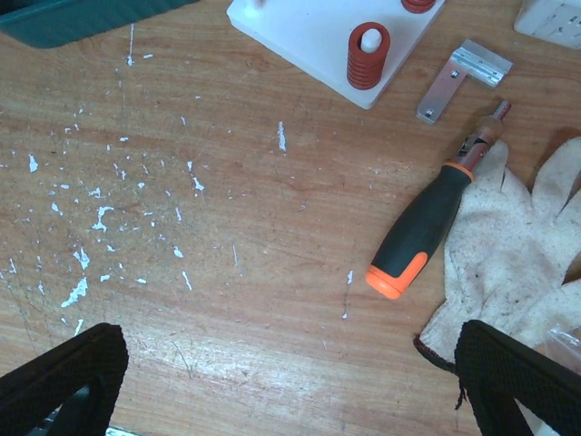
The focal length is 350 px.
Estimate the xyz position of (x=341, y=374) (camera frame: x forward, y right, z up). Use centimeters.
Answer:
(30.4, 4.7, -13.7)

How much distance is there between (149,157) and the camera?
33.8cm

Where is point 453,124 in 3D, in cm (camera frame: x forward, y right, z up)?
(30.6, 14.5, 8.0)

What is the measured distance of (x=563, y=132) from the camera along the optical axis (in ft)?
0.96

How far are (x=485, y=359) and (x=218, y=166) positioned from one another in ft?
0.93

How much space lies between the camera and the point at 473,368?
86 millimetres

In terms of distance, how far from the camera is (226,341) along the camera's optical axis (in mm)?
318

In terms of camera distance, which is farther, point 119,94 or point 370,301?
point 119,94

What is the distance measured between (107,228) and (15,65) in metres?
0.20

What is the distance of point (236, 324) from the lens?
31.8cm

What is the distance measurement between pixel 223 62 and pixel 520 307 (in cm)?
33.3

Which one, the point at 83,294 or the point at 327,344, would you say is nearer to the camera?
the point at 327,344

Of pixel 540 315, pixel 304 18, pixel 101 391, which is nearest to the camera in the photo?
pixel 101 391

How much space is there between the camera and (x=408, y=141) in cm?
30.9

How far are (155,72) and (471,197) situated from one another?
31.1 cm

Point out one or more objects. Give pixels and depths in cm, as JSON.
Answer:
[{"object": "white glove", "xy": [518, 236], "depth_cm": 28.5}, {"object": "small metal bracket", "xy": [459, 77], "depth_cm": 29.9}, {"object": "orange-and-black screwdriver", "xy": [427, 227], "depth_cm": 27.0}]

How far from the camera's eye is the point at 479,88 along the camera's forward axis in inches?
11.98

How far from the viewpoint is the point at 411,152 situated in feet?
1.01
